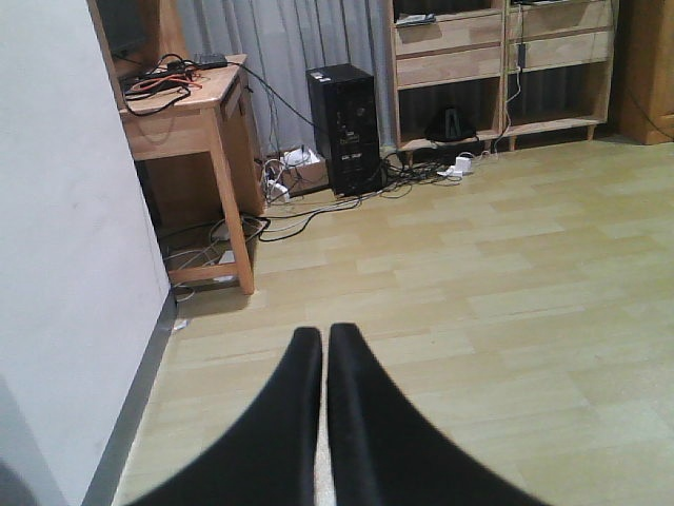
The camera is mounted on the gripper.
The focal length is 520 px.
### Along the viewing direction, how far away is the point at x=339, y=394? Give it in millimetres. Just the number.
92

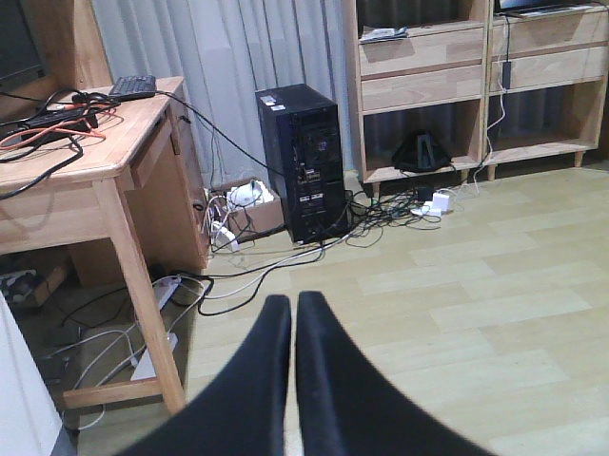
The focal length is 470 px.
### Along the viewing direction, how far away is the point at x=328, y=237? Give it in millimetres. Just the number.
2036

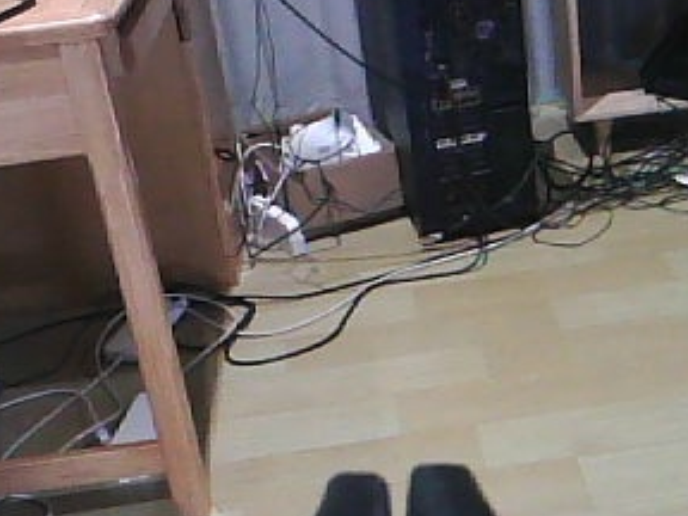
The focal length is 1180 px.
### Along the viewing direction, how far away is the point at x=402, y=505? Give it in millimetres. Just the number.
1471

